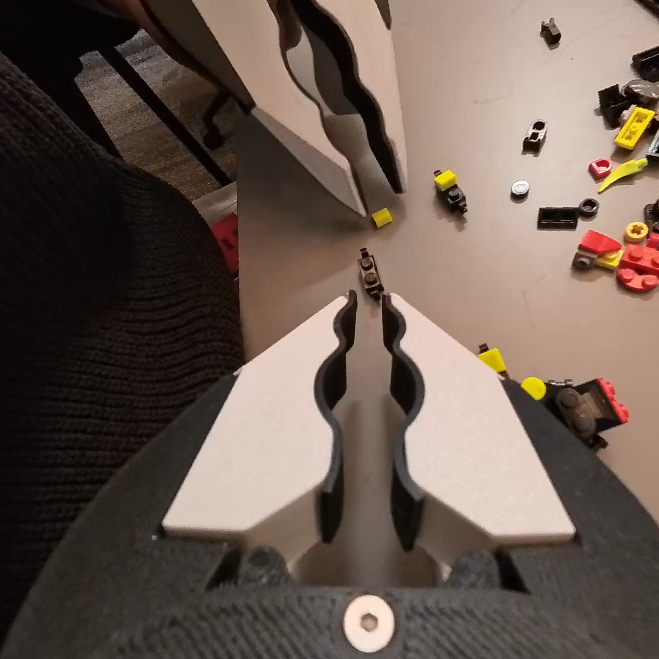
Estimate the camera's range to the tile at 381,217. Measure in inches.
7.9 in.
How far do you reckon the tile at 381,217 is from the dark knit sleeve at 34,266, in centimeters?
14.0 cm.
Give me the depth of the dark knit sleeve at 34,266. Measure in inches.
6.5 in.
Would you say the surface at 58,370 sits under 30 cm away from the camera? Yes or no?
Yes.
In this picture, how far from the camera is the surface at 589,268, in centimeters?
16.1 cm.
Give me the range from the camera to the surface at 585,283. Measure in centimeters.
16.0 cm.
